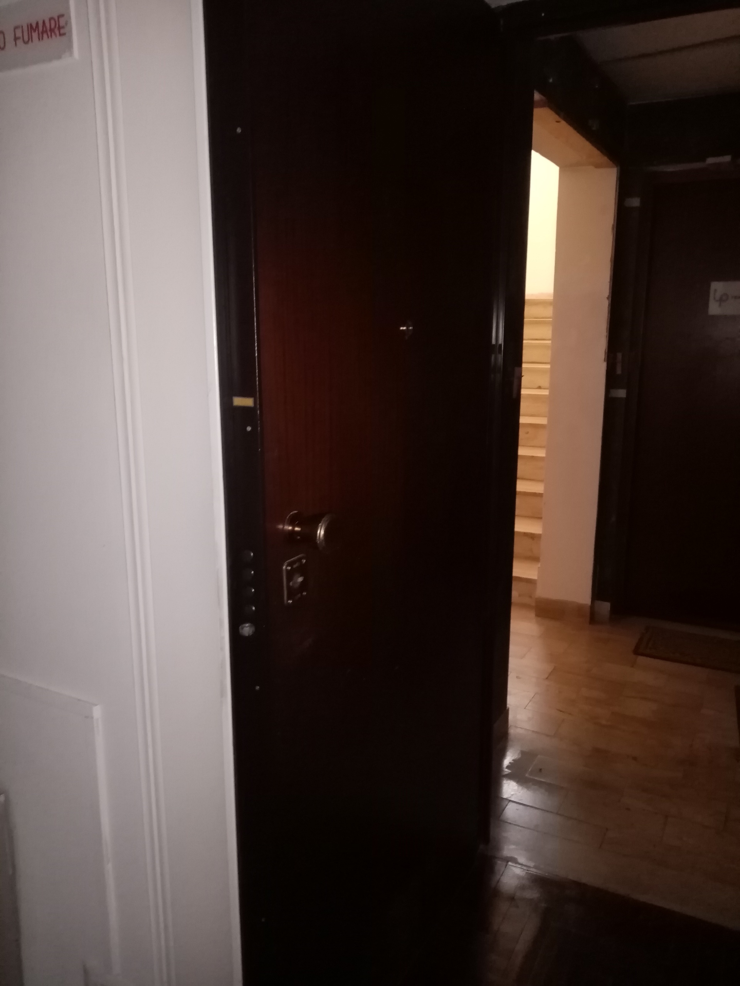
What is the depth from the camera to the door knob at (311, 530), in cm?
112.9
